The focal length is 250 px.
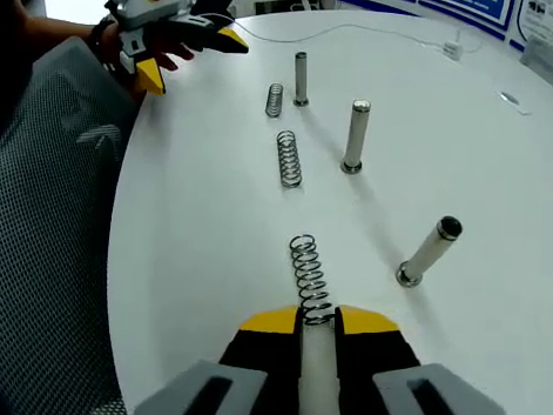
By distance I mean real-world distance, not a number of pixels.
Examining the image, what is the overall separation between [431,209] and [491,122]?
0.205 metres

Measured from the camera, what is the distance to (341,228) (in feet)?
0.521

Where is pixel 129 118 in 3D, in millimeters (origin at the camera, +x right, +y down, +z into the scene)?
(-210, -116, 285)

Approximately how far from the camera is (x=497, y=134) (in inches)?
8.03

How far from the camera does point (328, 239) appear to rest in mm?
156

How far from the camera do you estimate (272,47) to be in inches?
15.15

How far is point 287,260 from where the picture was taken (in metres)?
0.150

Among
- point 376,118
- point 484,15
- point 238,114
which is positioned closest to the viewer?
point 376,118

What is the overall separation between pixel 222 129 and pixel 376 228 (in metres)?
0.173

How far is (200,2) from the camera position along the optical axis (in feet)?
1.350

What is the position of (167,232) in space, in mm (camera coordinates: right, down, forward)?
(-81, 19, 171)

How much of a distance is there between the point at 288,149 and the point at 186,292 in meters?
0.138

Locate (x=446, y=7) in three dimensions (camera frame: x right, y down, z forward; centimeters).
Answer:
(158.2, -199.2, 139.8)

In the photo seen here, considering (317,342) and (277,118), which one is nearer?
(317,342)

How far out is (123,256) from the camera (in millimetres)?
162

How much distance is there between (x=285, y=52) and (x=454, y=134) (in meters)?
0.304

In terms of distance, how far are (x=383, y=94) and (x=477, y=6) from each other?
2.406m

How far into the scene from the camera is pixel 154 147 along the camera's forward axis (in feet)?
0.768

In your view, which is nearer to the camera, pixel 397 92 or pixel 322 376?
pixel 322 376

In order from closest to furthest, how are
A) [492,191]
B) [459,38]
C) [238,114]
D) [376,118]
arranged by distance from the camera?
[492,191], [376,118], [238,114], [459,38]

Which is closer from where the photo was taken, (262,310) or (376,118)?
(262,310)

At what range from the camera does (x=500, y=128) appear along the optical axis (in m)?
0.211

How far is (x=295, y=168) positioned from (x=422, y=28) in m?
0.761
